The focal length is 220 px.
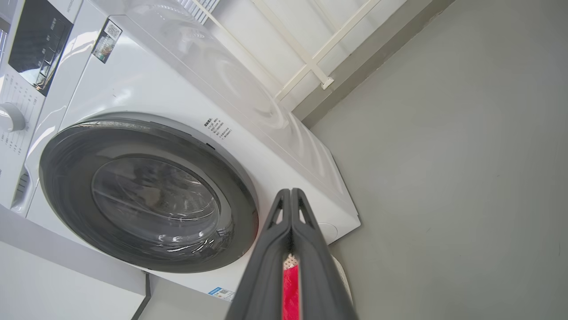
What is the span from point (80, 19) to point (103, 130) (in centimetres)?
17.9

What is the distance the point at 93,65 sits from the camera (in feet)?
1.18

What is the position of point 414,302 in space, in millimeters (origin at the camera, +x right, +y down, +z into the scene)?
(284, 269, 461)

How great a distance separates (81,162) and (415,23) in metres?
1.50

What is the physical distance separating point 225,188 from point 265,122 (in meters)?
0.21

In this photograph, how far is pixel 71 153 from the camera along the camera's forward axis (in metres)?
0.41

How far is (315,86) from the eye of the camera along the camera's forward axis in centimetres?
142.0

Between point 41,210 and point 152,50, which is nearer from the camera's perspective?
point 152,50

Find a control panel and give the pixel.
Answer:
(38, 49)

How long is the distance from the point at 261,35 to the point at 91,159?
1.17 m

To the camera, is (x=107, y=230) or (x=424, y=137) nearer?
(x=107, y=230)

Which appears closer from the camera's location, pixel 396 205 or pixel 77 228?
pixel 77 228

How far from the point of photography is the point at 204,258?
23.65 inches

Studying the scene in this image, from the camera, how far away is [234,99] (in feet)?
1.62

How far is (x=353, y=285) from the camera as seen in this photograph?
59.0 centimetres

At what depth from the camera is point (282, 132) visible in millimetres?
612

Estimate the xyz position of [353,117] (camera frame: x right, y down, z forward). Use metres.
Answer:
(0.367, -0.321, 1.141)

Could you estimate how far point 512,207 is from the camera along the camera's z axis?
426 mm
